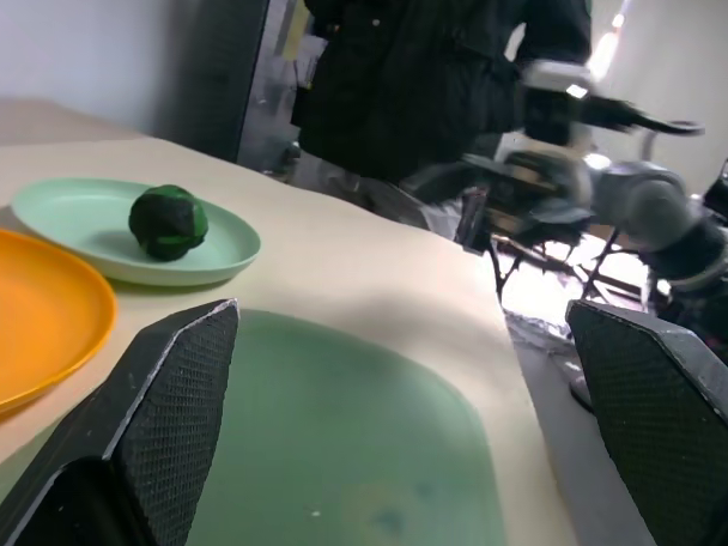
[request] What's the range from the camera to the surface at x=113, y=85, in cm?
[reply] 96.8 cm
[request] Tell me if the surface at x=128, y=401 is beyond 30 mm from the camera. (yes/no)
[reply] yes
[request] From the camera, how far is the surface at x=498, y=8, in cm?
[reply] 87.2 cm
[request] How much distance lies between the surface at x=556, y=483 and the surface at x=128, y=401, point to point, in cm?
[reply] 29.5 cm
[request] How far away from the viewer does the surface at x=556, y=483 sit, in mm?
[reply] 289 mm
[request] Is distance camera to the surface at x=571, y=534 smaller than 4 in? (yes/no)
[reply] no
